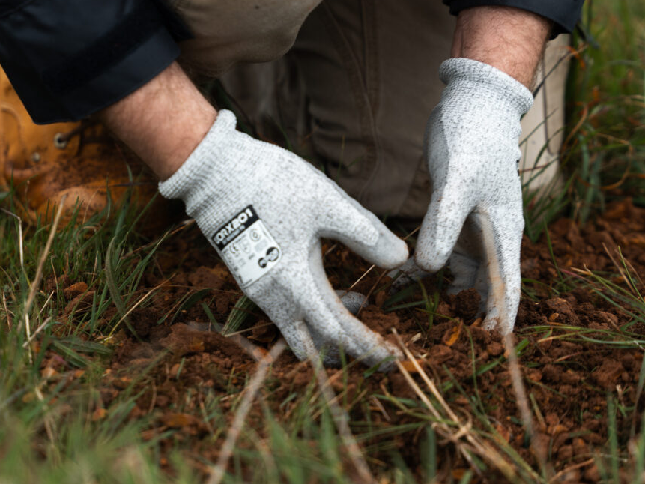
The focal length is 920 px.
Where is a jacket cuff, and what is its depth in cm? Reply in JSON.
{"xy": [82, 41], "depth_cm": 60.2}
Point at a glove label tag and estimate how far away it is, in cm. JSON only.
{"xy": [247, 246], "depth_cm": 64.1}
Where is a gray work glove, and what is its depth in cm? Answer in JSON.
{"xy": [476, 187], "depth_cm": 65.9}
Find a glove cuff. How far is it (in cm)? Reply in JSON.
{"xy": [486, 82], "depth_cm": 68.5}
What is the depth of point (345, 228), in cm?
63.8
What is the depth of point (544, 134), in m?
0.898
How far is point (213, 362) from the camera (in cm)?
61.7
